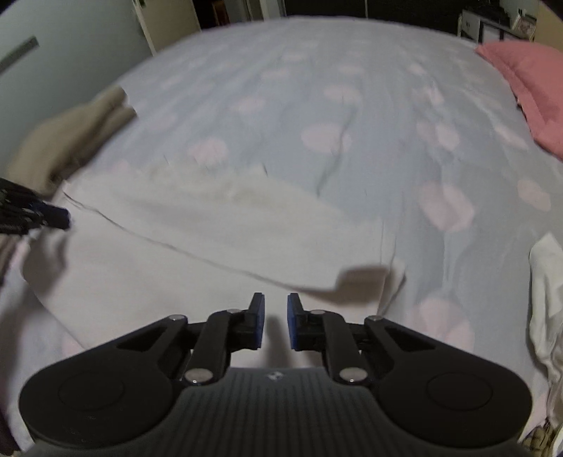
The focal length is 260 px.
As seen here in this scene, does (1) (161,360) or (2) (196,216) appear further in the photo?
(2) (196,216)

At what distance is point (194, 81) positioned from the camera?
0.568 m

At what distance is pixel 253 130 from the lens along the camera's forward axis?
1.229 feet

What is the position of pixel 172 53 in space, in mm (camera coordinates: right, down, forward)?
(-471, -827, 904)

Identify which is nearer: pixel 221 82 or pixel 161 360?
pixel 161 360

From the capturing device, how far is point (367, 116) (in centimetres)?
36.0

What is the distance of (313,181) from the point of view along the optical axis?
29.6cm

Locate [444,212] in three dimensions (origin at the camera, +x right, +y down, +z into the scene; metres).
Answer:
(0.180, -0.027, 0.243)

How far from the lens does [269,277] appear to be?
0.637 feet

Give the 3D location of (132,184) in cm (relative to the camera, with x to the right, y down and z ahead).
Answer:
(-19.3, -7.0, 30.7)

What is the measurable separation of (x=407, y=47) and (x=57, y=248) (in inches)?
38.05

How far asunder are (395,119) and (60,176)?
23.16 inches

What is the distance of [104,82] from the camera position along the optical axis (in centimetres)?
134.1

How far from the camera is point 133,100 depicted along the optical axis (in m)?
0.599

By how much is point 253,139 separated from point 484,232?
32.3 cm

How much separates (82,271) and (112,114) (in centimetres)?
38.0

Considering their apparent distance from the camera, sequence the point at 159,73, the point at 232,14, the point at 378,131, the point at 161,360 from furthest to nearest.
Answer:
the point at 232,14
the point at 159,73
the point at 378,131
the point at 161,360

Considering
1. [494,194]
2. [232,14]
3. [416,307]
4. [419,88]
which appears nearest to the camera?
[416,307]

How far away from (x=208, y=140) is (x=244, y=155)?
7.9 cm

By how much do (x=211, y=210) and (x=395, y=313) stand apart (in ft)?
0.659

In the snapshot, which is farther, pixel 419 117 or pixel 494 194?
pixel 419 117

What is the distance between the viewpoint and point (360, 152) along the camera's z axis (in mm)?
313

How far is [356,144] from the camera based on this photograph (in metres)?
0.323
